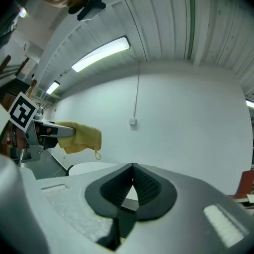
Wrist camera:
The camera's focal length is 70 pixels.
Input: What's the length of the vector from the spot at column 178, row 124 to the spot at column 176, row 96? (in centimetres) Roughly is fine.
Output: The distance is about 38 centimetres.
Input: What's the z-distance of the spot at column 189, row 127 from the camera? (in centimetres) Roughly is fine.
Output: 69 centimetres, roughly.
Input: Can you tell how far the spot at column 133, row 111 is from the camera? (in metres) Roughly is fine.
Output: Depth: 1.01 metres.
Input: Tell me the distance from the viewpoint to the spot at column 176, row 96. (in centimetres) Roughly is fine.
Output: The depth is 81 centimetres.
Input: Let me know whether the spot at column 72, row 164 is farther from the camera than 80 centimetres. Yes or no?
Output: Yes
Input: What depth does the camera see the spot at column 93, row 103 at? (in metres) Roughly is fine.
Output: The camera is 1.40 metres from the spot at column 93, row 103.
